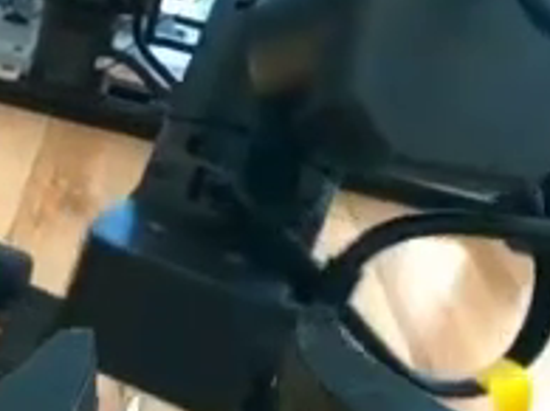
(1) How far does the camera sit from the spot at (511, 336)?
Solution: ~57.4 cm.
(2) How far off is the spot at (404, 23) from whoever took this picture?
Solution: ~20.1 cm.
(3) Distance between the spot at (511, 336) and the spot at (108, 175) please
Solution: ~26.7 cm.
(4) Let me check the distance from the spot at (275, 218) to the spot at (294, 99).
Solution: ~5.0 cm.
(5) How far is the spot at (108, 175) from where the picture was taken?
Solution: ~59.9 cm.
